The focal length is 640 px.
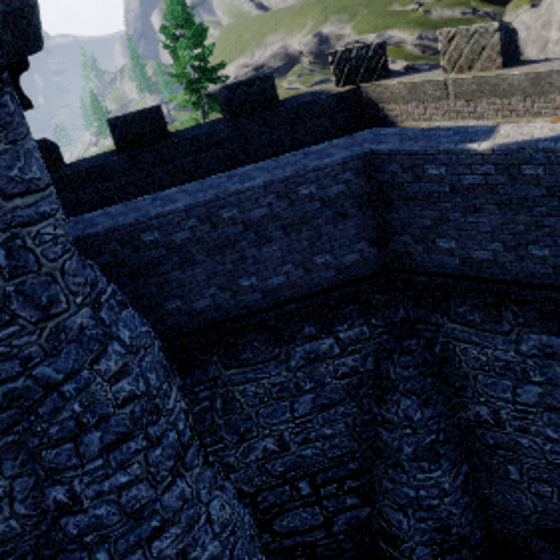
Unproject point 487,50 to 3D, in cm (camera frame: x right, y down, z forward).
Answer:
(455, -512, 1396)

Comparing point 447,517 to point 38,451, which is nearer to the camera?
point 38,451

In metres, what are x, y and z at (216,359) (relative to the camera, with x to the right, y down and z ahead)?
(-1.39, 1.60, 13.77)

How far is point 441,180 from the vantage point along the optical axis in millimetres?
11480

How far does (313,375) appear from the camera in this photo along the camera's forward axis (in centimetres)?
1454

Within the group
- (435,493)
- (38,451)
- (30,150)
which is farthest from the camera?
(435,493)

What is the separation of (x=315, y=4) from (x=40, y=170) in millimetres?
70530

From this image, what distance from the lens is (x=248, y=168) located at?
12276mm

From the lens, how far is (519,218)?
36.6 feet

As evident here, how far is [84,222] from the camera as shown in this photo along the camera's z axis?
11729 millimetres

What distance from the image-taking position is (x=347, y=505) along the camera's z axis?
16.5m

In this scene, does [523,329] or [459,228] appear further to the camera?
[523,329]

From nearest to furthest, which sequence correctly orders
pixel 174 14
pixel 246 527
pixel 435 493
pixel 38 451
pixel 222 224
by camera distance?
1. pixel 38 451
2. pixel 222 224
3. pixel 246 527
4. pixel 435 493
5. pixel 174 14

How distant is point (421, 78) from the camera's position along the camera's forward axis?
14867mm

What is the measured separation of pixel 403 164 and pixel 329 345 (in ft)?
14.8

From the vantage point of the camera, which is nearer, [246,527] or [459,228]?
[459,228]

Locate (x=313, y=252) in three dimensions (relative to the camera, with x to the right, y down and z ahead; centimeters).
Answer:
(62, -61, 1254)

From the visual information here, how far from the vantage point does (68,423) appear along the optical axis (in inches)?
390

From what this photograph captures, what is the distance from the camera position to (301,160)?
39.3ft

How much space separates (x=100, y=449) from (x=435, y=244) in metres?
6.93

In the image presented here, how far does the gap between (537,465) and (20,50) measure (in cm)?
1310

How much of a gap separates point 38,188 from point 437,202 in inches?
274

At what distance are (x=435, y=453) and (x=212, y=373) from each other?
17.0 ft
